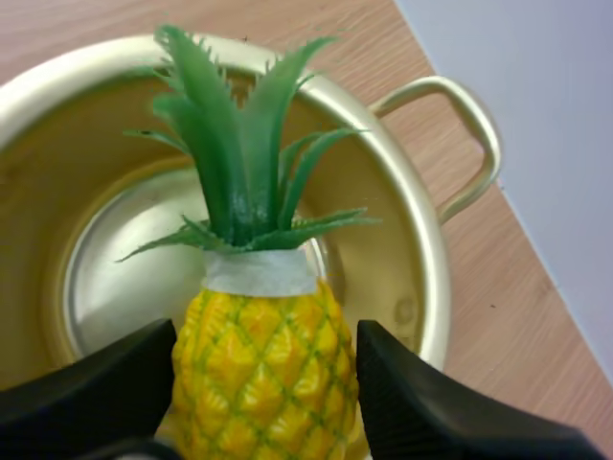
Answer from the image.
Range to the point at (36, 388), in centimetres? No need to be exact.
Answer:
7 centimetres.
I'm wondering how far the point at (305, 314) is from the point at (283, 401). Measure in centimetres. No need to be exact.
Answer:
Close to 2 centimetres.
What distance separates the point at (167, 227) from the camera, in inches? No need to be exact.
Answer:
Approximately 7 inches.
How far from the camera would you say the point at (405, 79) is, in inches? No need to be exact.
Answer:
The depth is 10 inches.
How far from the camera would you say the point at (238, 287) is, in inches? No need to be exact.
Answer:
The depth is 4 inches.
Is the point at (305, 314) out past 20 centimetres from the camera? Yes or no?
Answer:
no
